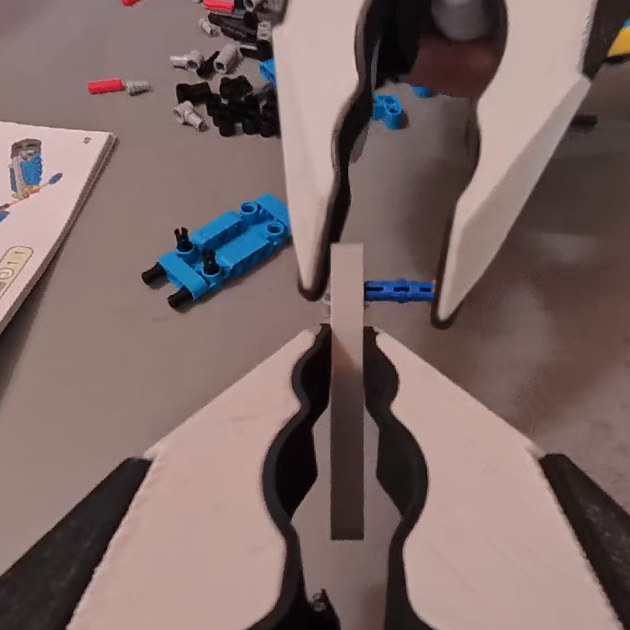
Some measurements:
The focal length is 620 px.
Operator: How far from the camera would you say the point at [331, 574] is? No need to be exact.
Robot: around 18cm
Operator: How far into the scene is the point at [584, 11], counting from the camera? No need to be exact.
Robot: around 15cm
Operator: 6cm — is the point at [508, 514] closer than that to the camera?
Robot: no
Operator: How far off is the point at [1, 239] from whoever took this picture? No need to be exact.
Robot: around 26cm
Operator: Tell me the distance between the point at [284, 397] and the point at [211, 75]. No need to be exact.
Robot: around 27cm
